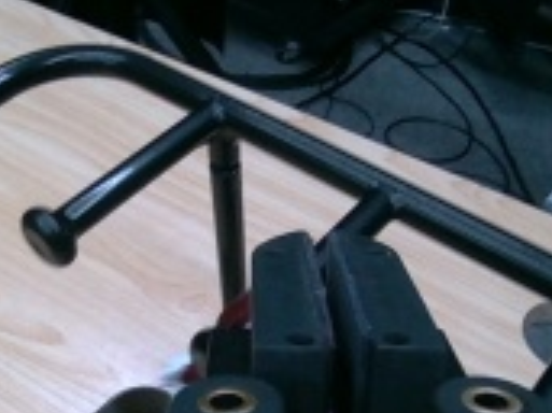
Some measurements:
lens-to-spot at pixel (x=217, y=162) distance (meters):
0.17
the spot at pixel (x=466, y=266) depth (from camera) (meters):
0.39
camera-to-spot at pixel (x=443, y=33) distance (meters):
1.89
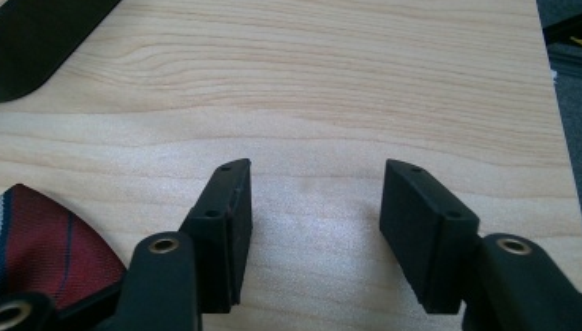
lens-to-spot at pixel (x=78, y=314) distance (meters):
0.06
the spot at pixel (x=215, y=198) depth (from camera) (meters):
0.08
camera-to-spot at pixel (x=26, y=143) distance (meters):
0.13
